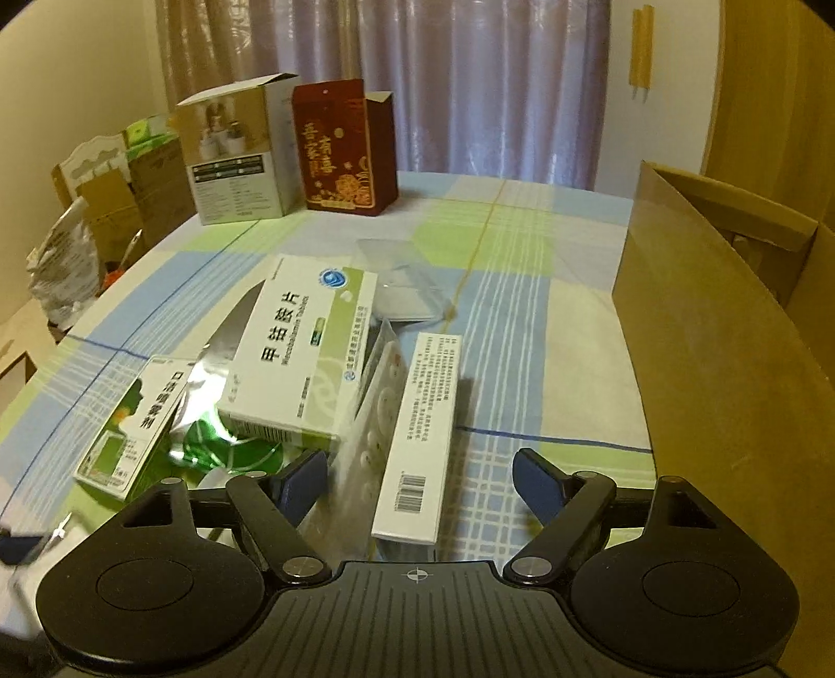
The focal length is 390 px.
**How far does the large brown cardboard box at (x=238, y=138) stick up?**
17.8 cm

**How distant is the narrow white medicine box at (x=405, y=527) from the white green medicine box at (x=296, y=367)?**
10.3 cm

